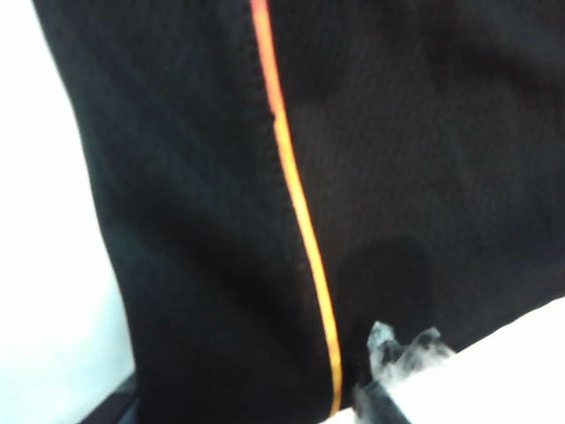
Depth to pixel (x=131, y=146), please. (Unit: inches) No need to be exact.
3in
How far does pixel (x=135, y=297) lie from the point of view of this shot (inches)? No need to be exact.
4in
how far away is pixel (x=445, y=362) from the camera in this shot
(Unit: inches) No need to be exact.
5in
